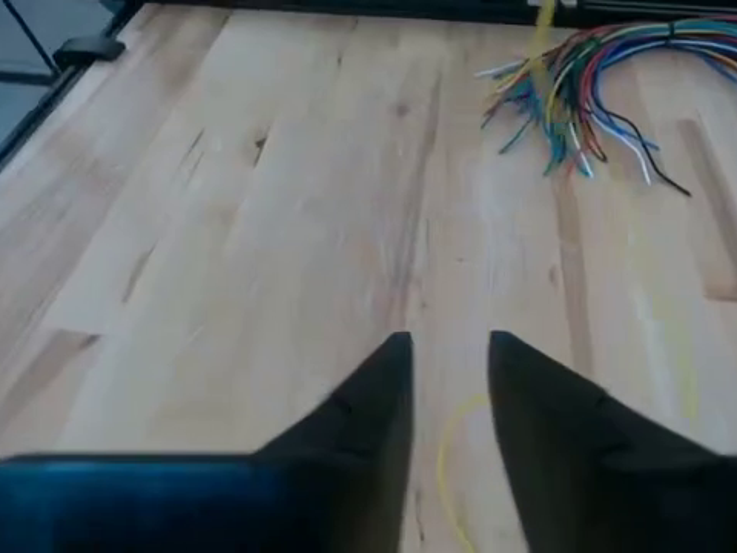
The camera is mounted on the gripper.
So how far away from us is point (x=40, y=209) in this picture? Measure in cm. 35.1
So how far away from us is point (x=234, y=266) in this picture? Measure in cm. 31.4
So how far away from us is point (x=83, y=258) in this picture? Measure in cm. 32.4
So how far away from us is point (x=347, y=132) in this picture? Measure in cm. 38.5
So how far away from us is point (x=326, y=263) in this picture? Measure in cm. 31.1
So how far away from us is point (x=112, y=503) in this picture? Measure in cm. 3.6
